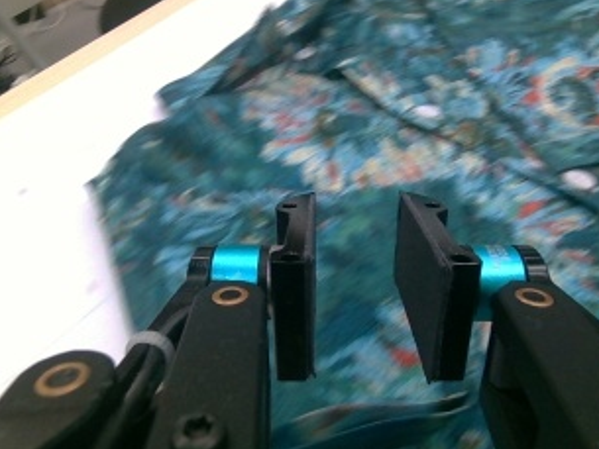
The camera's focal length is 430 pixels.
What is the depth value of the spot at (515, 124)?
21.7 centimeters
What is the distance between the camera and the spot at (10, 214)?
25.8 centimeters
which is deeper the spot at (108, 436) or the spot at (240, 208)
the spot at (240, 208)
